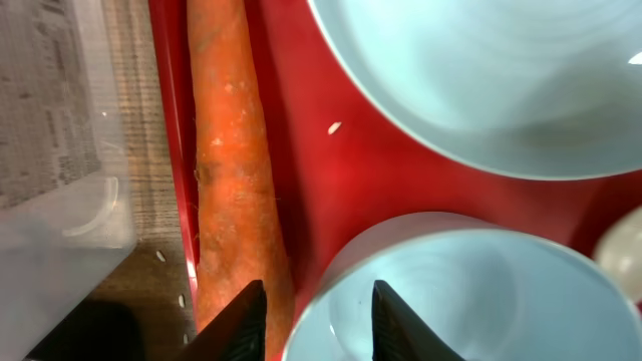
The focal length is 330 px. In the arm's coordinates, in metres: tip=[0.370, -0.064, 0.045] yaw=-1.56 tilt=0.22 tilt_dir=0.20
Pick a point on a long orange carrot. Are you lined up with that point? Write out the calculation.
Long orange carrot: pixel (244, 257)
Spot straight below the gripper: (324, 230)
Error right in the image: about -0.027 m
Error up in the image: about 0.003 m
Image right, in the arm's axes = (cos(yaw), sin(yaw)) = (cos(-1.56), sin(-1.56)) = (0.011, -1.000)
Image up, in the arm's axes = (-sin(yaw), cos(yaw)) = (1.000, 0.011)
Move = error right * image right + error up * image up = -0.027 * (0.011, -1.000) + 0.003 * (1.000, 0.011) = (0.003, 0.027) m
New position = tip + move = (0.370, -0.064) + (0.003, 0.027) = (0.373, -0.037) m
Length of the move = sqrt(0.003^2 + 0.027^2) = 0.027 m
Lined up (within 0.02 m)? 0.027 >= 0.02, so no
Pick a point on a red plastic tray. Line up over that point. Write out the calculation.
Red plastic tray: pixel (357, 175)
Spot straight below the gripper: (324, 230)
Error right in the image: about 0.013 m
Error up in the image: about 0.025 m
Image right, in the arm's axes = (cos(yaw), sin(yaw)) = (cos(-1.56), sin(-1.56)) = (0.011, -1.000)
Image up, in the arm's axes = (-sin(yaw), cos(yaw)) = (1.000, 0.011)
Move = error right * image right + error up * image up = 0.013 * (0.011, -1.000) + 0.025 * (1.000, 0.011) = (0.025, -0.013) m
New position = tip + move = (0.370, -0.064) + (0.025, -0.013) = (0.395, -0.077) m
Length of the move = sqrt(0.025^2 + (-0.013)^2) = 0.028 m
Lined up to begin with (within 0.02 m)? 0.028 >= 0.02, so no
